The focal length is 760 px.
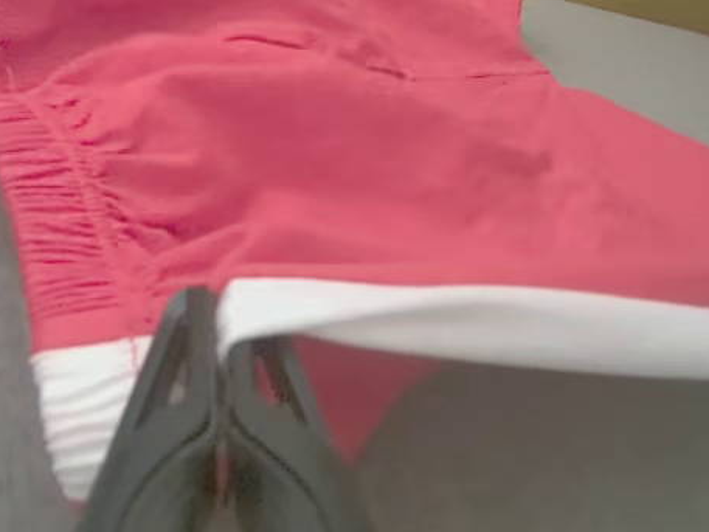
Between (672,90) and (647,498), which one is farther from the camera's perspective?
(672,90)

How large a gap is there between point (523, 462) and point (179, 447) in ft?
0.422

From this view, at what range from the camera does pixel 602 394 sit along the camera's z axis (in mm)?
217

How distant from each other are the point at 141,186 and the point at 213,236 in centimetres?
1.9

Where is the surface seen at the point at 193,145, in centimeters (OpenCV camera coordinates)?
(-3.6, -2.7, 16.7)

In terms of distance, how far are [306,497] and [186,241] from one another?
8.9 centimetres

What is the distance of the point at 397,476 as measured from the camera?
168 mm

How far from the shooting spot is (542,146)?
246 millimetres

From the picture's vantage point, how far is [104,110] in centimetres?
16.3

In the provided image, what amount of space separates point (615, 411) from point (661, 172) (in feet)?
0.304

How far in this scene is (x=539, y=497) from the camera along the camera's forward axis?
0.184 meters

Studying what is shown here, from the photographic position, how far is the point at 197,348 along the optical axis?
90mm

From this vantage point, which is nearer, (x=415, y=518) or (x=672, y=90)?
(x=415, y=518)

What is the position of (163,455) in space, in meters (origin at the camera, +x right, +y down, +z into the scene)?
(-0.019, 0.019, 0.074)

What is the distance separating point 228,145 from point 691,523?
0.146 m

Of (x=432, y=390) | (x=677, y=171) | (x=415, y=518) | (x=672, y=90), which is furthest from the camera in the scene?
(x=672, y=90)

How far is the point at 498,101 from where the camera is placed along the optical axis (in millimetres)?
273

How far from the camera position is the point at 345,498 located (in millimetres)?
74

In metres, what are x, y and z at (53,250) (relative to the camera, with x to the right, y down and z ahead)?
(-0.056, -0.003, 0.134)

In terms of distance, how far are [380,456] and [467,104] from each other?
13.3cm

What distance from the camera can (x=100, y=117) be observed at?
161 mm

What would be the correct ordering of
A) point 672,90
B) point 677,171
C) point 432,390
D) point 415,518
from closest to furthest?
point 415,518, point 432,390, point 677,171, point 672,90
